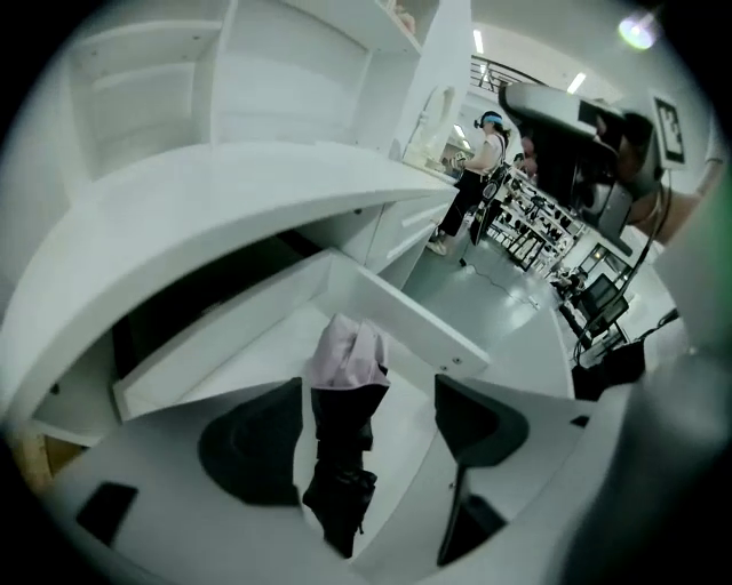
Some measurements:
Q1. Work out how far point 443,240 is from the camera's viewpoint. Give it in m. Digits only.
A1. 1.86

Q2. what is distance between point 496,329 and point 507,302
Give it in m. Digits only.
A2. 0.55

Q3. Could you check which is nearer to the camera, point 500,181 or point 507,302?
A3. point 500,181

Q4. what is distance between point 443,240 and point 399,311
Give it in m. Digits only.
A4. 1.92

